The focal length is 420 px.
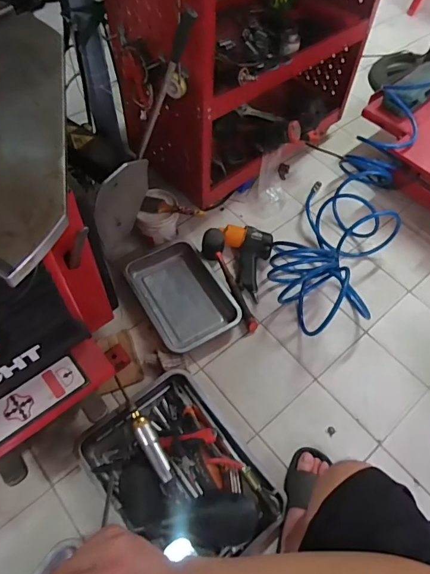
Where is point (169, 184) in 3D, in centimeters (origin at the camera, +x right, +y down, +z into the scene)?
(-13.7, -31.7, 129.4)

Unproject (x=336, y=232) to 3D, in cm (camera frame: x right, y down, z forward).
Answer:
(38.6, -17.4, 131.8)

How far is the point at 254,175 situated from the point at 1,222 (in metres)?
1.068

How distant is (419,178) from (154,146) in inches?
33.46

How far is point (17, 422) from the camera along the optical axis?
73.3 cm

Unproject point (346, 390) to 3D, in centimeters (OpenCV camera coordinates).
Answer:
(32.5, 25.4, 104.2)

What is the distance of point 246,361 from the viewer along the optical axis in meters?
1.073

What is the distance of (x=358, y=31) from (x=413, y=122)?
32.7cm

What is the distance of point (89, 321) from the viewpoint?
949mm

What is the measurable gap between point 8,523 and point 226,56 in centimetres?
123.2

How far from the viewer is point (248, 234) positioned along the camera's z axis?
120.7 centimetres

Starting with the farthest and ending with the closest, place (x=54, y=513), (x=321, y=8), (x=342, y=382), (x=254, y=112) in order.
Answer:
1. (x=254, y=112)
2. (x=321, y=8)
3. (x=342, y=382)
4. (x=54, y=513)

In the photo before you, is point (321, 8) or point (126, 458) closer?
point (126, 458)

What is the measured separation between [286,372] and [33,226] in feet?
2.631

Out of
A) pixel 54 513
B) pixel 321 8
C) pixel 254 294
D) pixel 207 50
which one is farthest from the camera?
pixel 321 8

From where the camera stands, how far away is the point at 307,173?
1465mm

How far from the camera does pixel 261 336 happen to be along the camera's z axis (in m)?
1.104

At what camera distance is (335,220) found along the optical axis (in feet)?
4.357

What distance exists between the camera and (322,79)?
4.903 ft

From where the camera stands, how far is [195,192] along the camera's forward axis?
1.238 metres

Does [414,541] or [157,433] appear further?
[157,433]

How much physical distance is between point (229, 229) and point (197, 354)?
1.292ft

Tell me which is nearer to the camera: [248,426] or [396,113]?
[248,426]
